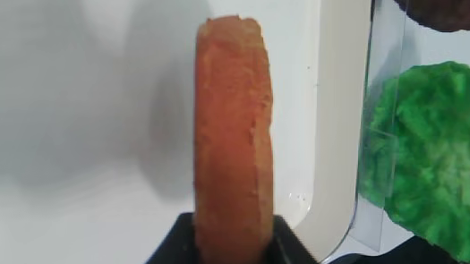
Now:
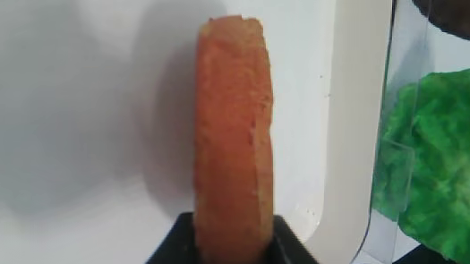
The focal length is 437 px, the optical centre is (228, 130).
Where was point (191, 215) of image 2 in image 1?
on the gripper
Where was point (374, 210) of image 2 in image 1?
[362, 198]
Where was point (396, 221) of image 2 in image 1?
[382, 207]
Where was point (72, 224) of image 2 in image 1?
[75, 199]
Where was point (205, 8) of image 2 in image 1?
[196, 3]
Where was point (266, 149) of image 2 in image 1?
moved
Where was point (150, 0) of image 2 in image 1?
out of view
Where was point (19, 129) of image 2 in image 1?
[27, 110]
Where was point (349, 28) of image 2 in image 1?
[332, 22]
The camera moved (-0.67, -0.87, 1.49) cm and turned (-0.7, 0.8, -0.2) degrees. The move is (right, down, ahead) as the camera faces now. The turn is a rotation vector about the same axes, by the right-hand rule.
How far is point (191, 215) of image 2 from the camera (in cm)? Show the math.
Same point in image 1: it moves with the camera, so can't triangulate
Estimated depth ≈ 11.5 cm
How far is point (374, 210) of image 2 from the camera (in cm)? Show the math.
Same point in image 1: (362, 198)
Lens distortion: small
Without the rotation = (362, 198) rotated by (0.7, -0.8, 0.2) degrees = (355, 193)
Parallax in x = 355 − 374 = -19 px
Pixels from centre = 355 − 228 = 127 px
Depth = (focal length × move right − pixels from centre × move ahead) / parallax = (437 × (-0.67) − 127 × 1.49) / (-19) = (-292.79 − 189.23) / (-19) = -482.02 / (-19) = 25.4 cm
